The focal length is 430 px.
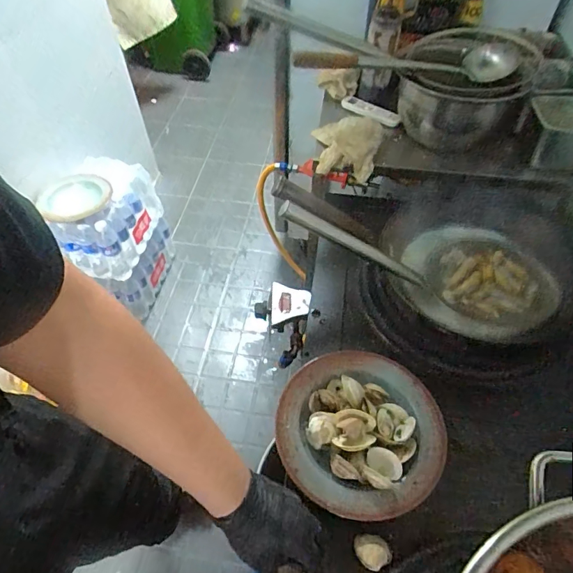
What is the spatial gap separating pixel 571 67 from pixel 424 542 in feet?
3.35

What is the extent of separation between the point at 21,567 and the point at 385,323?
1.790ft

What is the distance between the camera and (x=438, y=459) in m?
0.54

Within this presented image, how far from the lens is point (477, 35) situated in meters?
0.87

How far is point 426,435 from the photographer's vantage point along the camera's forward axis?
555 mm

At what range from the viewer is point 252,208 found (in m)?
1.83

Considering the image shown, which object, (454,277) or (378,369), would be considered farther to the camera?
(454,277)

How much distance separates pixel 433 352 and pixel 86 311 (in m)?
0.51

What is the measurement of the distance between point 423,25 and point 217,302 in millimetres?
1054

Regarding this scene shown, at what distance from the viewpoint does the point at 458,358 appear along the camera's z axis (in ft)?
2.12

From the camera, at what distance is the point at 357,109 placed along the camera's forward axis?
3.198 ft

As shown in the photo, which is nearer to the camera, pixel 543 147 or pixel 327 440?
pixel 327 440

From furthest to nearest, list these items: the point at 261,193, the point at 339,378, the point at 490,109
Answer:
the point at 261,193 → the point at 490,109 → the point at 339,378

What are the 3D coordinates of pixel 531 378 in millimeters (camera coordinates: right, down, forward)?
(346, 130, 605)

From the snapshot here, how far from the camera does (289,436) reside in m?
0.56

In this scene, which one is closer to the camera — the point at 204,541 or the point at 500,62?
the point at 500,62

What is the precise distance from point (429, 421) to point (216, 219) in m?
1.44

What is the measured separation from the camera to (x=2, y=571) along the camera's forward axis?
1.152ft

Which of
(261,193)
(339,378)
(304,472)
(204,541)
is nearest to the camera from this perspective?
(304,472)

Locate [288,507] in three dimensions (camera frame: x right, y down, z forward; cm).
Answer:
(0.2, 23.5, 45.5)

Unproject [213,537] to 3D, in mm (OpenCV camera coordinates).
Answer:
(-191, 658, 1125)

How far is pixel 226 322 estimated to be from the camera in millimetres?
1525

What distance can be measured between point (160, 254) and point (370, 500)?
3.992 ft
